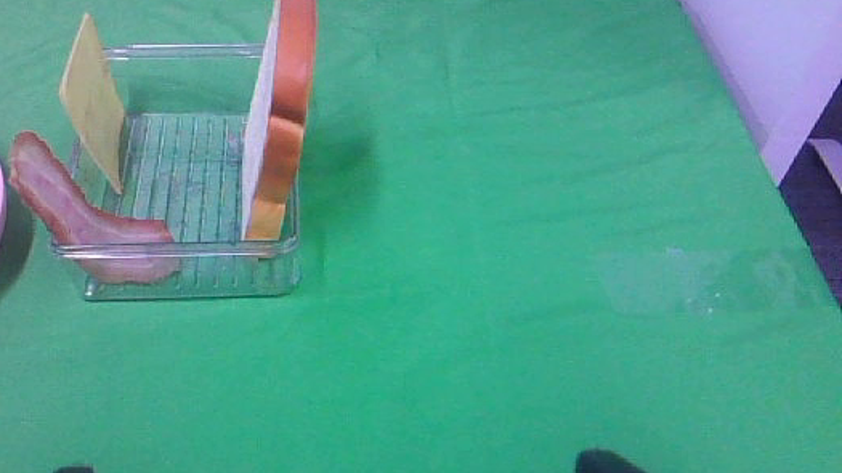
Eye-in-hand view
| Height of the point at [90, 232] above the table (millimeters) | 38 |
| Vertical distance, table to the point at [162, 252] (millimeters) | 32 |
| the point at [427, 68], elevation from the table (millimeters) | 0 |
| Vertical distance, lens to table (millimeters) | 356 |
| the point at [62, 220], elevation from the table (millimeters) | 49 |
